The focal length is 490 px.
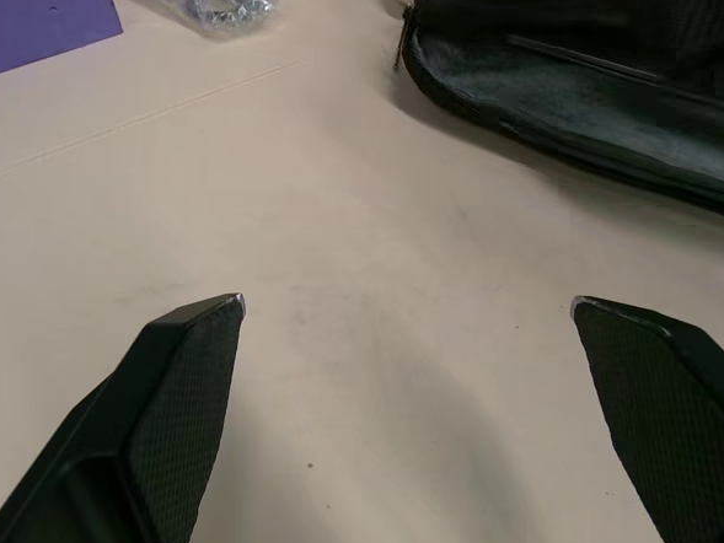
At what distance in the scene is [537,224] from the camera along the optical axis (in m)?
0.20

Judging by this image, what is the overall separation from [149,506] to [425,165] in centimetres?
19.8

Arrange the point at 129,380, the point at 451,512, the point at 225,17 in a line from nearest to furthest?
the point at 129,380 → the point at 451,512 → the point at 225,17

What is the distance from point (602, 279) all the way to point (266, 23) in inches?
11.00

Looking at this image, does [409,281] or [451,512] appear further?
[409,281]

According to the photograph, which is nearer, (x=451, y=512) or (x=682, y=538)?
(x=682, y=538)

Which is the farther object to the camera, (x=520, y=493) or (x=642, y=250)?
(x=642, y=250)

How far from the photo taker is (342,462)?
139 mm

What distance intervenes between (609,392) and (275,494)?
0.301ft

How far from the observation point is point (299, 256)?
19.1cm

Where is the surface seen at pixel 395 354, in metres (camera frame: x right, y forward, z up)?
(0.011, 0.162, -0.028)

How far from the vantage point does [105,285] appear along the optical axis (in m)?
0.19

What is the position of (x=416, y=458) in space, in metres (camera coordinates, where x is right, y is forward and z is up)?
(0.016, 0.140, -0.054)

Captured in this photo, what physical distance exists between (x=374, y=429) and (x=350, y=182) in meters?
0.12

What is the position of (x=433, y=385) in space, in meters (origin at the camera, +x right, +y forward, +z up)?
(0.023, 0.155, -0.036)

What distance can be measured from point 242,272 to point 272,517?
0.09 meters

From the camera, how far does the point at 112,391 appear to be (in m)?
0.07

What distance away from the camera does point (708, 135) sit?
201mm

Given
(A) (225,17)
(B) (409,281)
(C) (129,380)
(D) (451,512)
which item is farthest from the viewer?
(A) (225,17)

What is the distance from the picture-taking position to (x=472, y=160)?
0.23 meters

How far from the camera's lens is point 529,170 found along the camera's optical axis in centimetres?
22.6

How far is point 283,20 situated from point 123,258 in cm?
22.7

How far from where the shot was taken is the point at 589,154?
0.22 m
